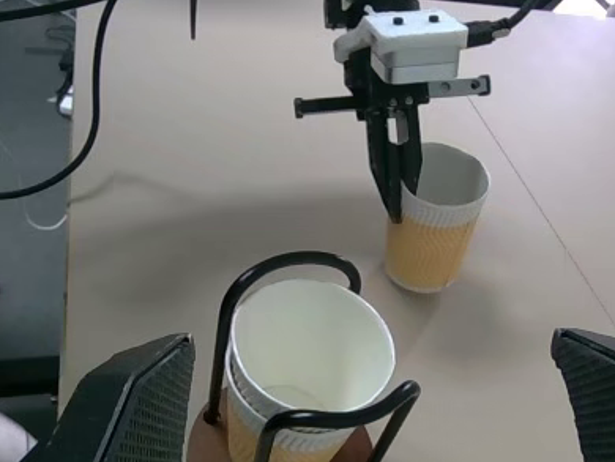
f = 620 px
Estimate the camera's range to pixel <147, 412>.
A) 3.7cm
B) 7.9cm
C) 0.8cm
D) 1.8cm
-> B
What's the distance from my viewpoint to pixel <437, 406>?
A) 13.4cm
B) 38.2cm
C) 19.0cm
D) 26.9cm
-> B
Say the depth of pixel <161, 205>.
A) 81.0cm
B) 46.4cm
-> B
Let me know whether pixel <581, 387> is farther from the camera than 6cm.
A) No
B) Yes
-> B
What's the distance to pixel <87, 90> from the camera position?
A) 26.6cm
B) 110.3cm
C) 54.2cm
-> C
Guess how far pixel <163, 226> is from the lens.
A) 70.2cm
B) 44.9cm
C) 109.7cm
D) 28.8cm
-> B
